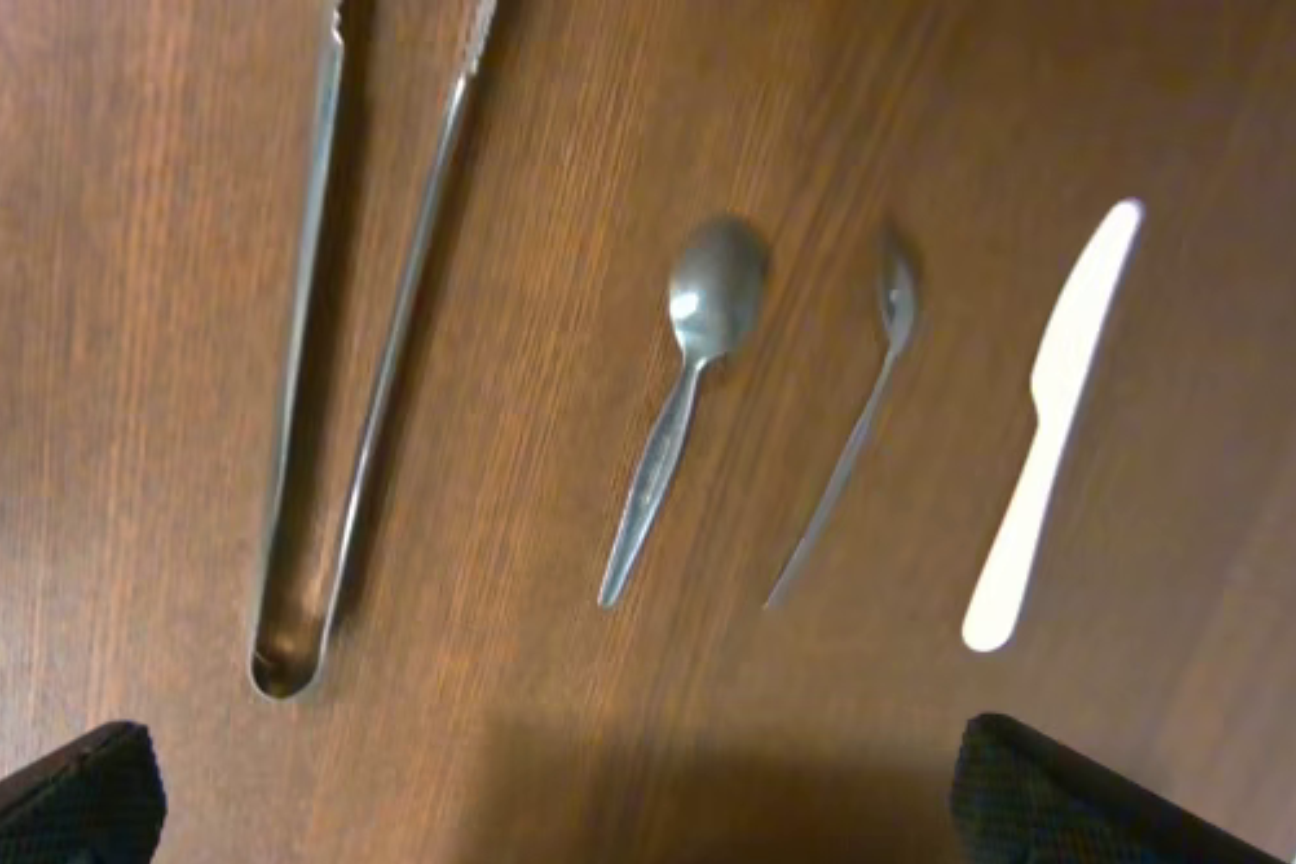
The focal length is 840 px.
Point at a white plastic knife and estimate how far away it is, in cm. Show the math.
Pixel: (1092, 283)
Opposite edges: (976, 651), (1113, 209)
Size in the image = √((1113 - 976)² + (651 - 209)²) = 463 px
Actual size ≈ 17.4 cm
Distance from the camera = focal length · actual size / size in the image = 840 · 17.4 / 463 = 31.6 cm
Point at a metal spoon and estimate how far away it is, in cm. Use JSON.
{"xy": [720, 272], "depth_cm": 26.2}
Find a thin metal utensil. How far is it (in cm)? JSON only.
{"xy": [898, 285], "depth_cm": 28.2}
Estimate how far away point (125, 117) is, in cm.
20.8
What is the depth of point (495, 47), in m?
0.23
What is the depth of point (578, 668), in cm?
28.9
